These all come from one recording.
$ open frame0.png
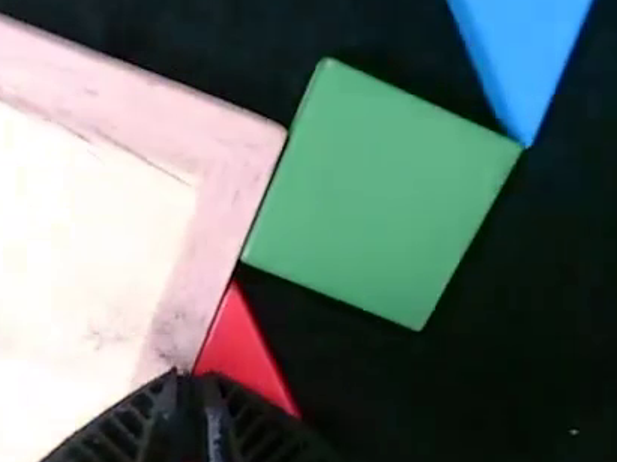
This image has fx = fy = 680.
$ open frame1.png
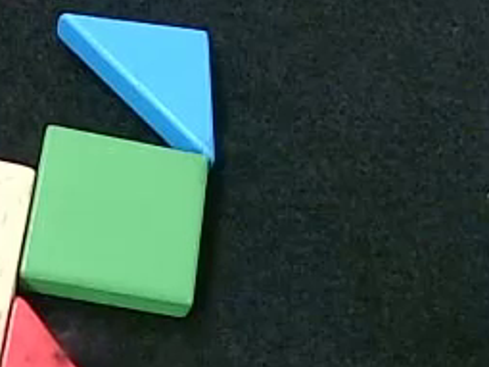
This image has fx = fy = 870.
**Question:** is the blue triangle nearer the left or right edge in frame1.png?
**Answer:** Left.

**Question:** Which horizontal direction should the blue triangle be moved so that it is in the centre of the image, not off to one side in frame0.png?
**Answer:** Left.

